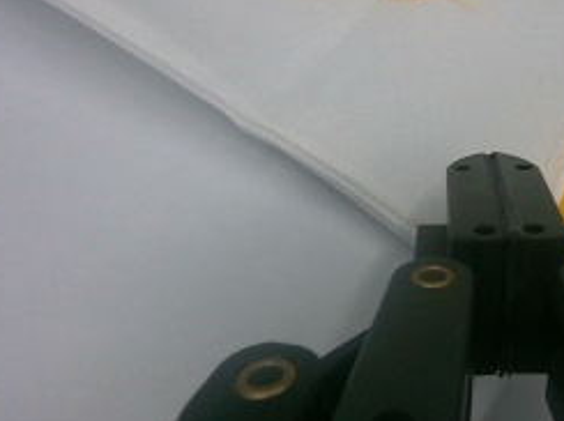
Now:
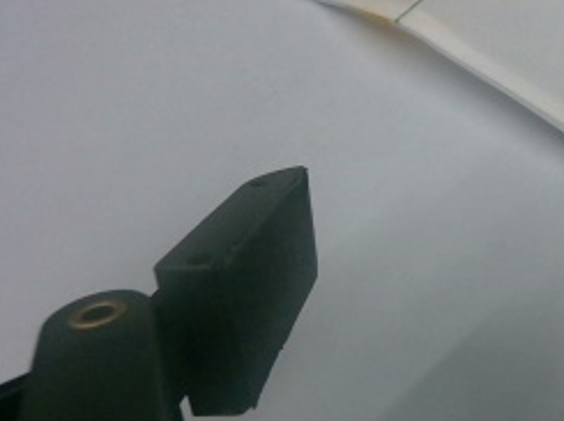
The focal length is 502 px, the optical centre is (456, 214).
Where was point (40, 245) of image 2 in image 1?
out of view
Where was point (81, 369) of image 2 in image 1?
on the gripper
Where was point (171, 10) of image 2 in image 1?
out of view
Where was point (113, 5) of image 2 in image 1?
out of view
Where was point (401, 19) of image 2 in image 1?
out of view
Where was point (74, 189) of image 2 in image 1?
out of view
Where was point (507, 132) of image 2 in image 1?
[81, 70]
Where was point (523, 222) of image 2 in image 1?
[80, 192]
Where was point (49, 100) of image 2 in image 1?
out of view
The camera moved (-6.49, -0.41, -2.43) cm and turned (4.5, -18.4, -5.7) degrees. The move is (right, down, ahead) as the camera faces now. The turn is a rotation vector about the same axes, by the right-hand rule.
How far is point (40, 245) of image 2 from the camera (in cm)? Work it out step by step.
Match in image 1: out of view, so can't triangulate
Estimated depth: about 17.5 cm
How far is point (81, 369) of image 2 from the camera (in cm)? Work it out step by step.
Match in image 1: it moves with the camera, so can't triangulate
Estimated depth: about 5.9 cm
